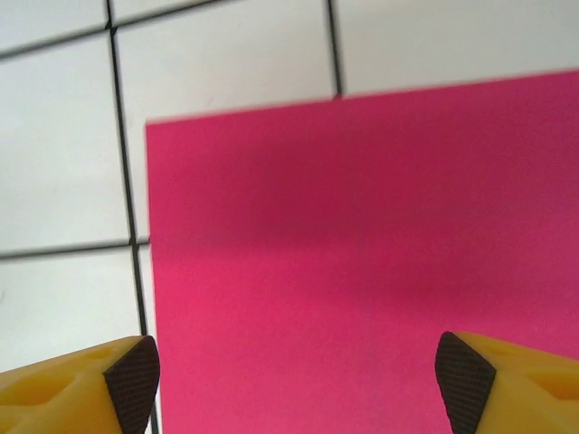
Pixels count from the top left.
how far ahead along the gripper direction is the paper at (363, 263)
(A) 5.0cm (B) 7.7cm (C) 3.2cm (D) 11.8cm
A
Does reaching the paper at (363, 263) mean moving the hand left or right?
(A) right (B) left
A
